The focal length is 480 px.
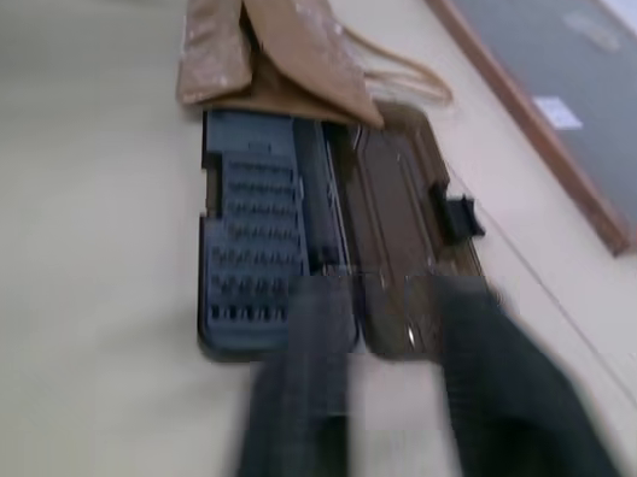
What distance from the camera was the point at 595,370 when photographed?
281 millimetres

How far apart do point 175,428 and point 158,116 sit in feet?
0.64

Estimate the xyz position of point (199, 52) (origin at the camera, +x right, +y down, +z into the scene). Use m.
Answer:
(-0.076, -0.119, 0.306)

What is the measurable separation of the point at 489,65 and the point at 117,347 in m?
0.41

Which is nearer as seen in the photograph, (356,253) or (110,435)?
(110,435)

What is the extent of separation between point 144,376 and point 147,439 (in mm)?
26

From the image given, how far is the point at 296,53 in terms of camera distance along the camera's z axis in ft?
1.01

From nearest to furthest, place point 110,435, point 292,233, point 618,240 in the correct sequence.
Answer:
point 110,435 → point 292,233 → point 618,240

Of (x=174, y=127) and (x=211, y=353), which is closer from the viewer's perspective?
(x=211, y=353)

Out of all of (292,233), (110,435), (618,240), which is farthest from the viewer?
(618,240)

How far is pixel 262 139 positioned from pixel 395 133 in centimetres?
10.4

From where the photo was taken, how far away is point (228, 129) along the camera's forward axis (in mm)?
283

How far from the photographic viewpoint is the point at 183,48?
313mm

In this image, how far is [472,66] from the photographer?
0.45 meters

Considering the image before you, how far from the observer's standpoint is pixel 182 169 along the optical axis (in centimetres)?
27.6

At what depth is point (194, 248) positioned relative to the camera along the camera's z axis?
0.24m

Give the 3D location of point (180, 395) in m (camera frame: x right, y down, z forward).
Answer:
(-0.058, 0.066, 0.196)

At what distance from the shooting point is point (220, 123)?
285 mm

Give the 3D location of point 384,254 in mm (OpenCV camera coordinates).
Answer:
(37, 9, 272)

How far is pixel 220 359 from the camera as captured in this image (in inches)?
8.30

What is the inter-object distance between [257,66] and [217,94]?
0.04 metres

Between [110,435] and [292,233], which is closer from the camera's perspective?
[110,435]

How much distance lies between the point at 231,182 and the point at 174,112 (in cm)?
8.3
